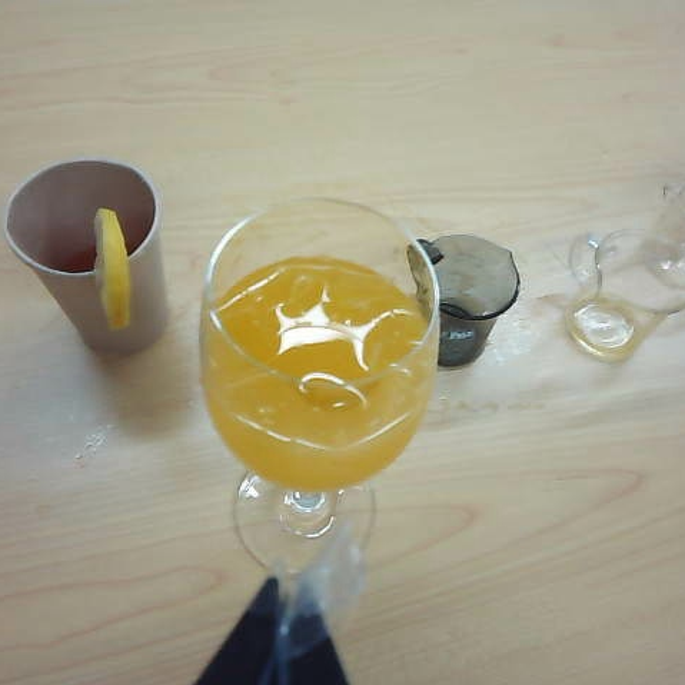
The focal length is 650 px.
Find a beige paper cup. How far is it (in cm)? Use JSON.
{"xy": [52, 210], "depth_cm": 34.4}
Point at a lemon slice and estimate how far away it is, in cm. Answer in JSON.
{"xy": [112, 265], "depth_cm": 27.2}
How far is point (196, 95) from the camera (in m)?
0.50
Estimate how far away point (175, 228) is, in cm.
43.4
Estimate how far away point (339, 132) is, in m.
0.50
